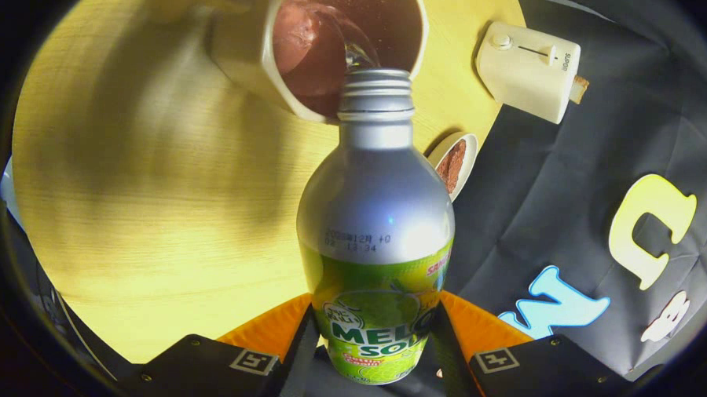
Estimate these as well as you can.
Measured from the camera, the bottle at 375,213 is 8.0 cm away.
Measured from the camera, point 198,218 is 21.5 cm away.
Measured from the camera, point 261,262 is 30.6 cm away.
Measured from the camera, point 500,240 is 60.7 cm away.
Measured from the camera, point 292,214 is 29.4 cm away.
